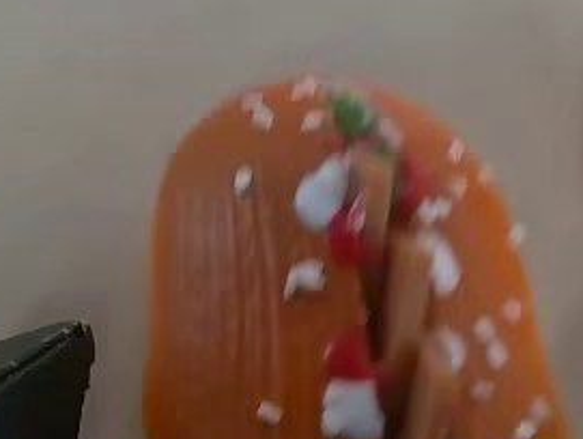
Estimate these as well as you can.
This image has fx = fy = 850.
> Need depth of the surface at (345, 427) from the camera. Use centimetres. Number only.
7.5
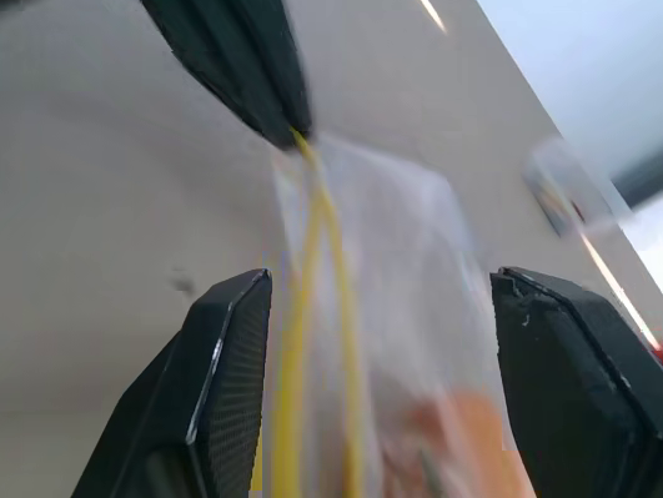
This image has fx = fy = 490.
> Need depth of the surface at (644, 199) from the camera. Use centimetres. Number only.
85.3
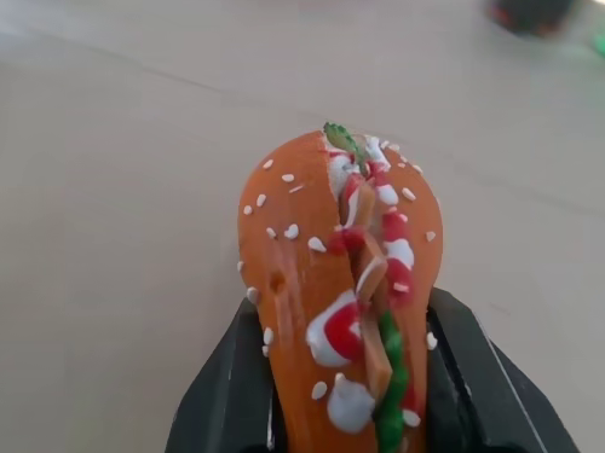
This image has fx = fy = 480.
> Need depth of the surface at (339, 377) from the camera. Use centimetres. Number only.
6.0
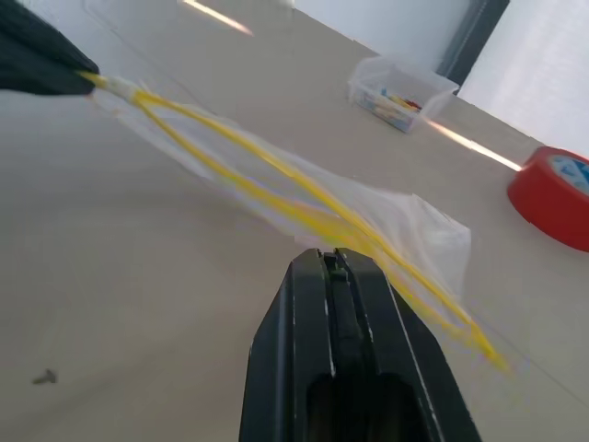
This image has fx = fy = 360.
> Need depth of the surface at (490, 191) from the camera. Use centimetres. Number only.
39.9
